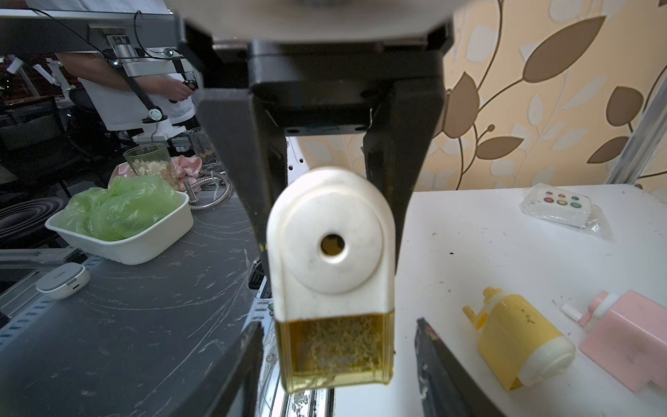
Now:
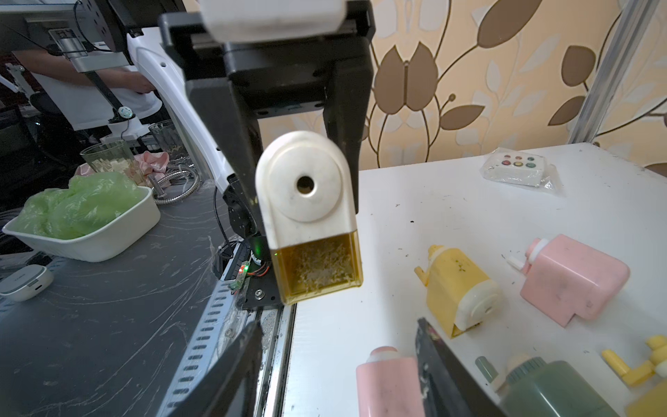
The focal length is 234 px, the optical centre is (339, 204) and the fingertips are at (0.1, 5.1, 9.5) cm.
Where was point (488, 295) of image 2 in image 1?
[563, 354]
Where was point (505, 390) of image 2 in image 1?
out of view
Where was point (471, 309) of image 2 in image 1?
[544, 367]
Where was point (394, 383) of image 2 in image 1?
out of view
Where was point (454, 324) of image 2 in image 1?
[516, 377]
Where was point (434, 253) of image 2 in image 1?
[492, 297]
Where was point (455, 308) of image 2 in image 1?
[522, 362]
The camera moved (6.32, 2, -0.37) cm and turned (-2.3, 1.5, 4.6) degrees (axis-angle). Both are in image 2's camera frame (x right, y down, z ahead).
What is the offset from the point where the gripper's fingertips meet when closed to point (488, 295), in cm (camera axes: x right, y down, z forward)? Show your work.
In image 1: (563, 354)
Lens distortion: small
Without the rotation = (563, 354) rotated by (2.3, -1.5, -4.6) degrees = (557, 321)
Shift in x = 557 - 488 = 69 px
Pixels from centre = 557 - 339 = 218 px
Depth = (focal length × move right - pixels from centre × move ahead) / shift = (234 × 6.32 - 218 × (-0.37)) / 69 = (1478.88 - (-80.66)) / 69 = 1559.54 / 69 = 22.6 cm
Right of the camera ≈ 14.4 cm
Down from the camera ≈ 8.2 cm
Offset = (right, down, depth) - fingertips = (14.4, 8.2, 22.6) - (0.1, 5.1, 9.5) = (14.3, 3.1, 13.1) cm
Between the fingers? no
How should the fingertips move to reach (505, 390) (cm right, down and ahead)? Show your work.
In image 1: out of view, so can't triangulate
Estimated depth ≈ 19.3 cm
Right of the camera ≈ 13.8 cm
Down from the camera ≈ 14.3 cm
Offset = (right, down, depth) - fingertips = (13.8, 14.3, 19.3) - (0.1, 5.1, 9.5) = (13.7, 9.2, 9.8) cm
Between the fingers? no
